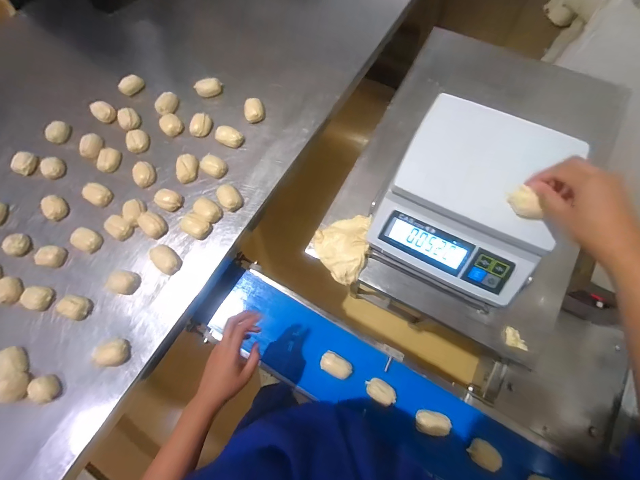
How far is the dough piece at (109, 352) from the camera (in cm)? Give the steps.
Edges: (92, 353), (130, 353)
Actual size ≈ 7.4 cm
Size in the image = 130 - 92 = 38 px
Focal length ≈ 310 px
Distance = focal length · actual size / size in the image = 310 · 7.4 / 38 = 60.4 cm
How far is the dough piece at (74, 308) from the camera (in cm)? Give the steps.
Edges: (55, 308), (92, 308)
Actual size ≈ 7.7 cm
Size in the image = 92 - 55 = 37 px
Distance = focal length · actual size / size in the image = 310 · 7.7 / 37 = 64.5 cm
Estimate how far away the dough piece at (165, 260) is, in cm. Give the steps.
Edges: (154, 246), (176, 272)
Actual size ≈ 7.1 cm
Size in the image = √((176 - 154)² + (272 - 246)²) = 34 px
Distance = focal length · actual size / size in the image = 310 · 7.1 / 34 = 64.7 cm
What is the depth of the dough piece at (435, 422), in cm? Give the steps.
Edges: (415, 418), (451, 427)
Actual size ≈ 7.5 cm
Size in the image = √((451 - 415)² + (427 - 418)²) = 37 px
Distance = focal length · actual size / size in the image = 310 · 7.5 / 37 = 62.8 cm
